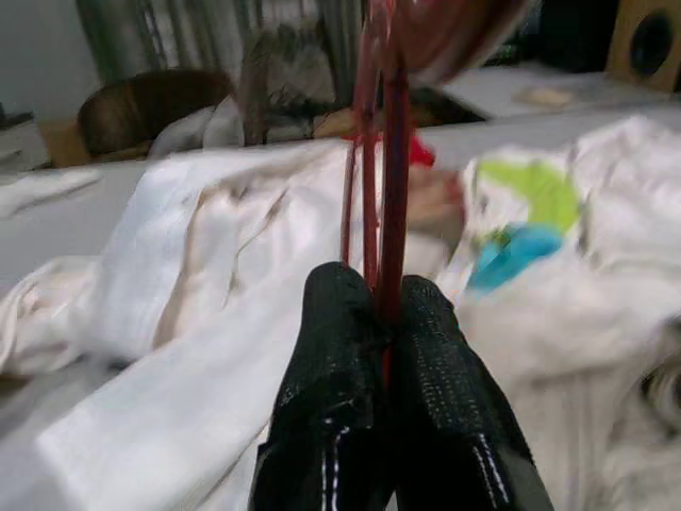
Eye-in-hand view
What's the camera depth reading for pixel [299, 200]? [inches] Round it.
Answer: 12 inches.
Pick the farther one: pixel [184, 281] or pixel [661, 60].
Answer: Pixel [661, 60].
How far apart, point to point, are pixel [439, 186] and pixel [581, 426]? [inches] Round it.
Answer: 6 inches.
